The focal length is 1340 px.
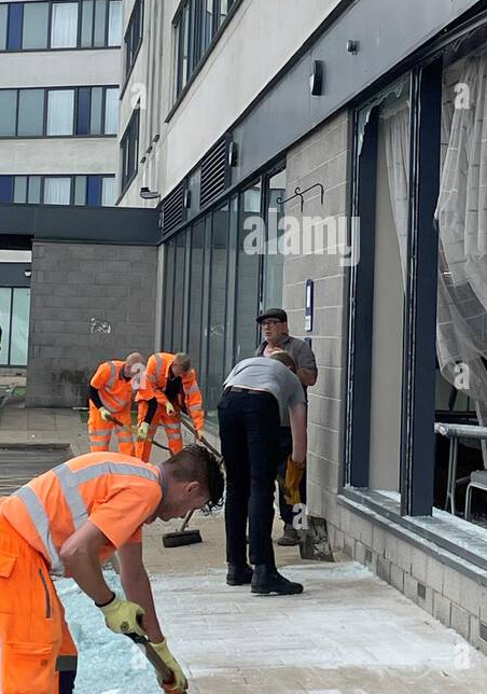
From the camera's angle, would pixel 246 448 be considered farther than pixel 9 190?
No

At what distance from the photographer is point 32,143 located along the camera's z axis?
4885 cm

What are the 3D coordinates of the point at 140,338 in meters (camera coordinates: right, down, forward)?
(-2.02, -0.17, 26.48)

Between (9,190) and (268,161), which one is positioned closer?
(268,161)

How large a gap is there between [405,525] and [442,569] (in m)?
0.99

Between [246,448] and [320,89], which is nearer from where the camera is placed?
[246,448]

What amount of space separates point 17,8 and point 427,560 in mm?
44658

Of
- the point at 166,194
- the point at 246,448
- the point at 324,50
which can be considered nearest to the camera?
the point at 246,448

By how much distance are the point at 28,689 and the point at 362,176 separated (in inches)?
246

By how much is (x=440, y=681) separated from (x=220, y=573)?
10.4 feet

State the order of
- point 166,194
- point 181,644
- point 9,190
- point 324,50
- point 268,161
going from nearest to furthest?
point 181,644 < point 324,50 < point 268,161 < point 166,194 < point 9,190

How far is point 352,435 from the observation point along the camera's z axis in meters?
9.78

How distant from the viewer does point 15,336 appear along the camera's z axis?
47.4 meters

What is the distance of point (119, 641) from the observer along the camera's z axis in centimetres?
716

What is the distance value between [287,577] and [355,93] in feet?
11.3

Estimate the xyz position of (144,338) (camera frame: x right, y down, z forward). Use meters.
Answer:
(-1.94, -0.17, 26.49)

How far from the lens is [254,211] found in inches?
576

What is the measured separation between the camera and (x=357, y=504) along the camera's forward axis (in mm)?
9305

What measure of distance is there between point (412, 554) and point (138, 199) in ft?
81.7

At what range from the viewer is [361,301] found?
31.9ft

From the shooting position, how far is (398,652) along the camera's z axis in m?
6.57

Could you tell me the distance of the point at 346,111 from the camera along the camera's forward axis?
32.8 feet

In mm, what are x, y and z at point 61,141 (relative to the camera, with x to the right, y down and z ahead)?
(-6576, -7449, 48522)
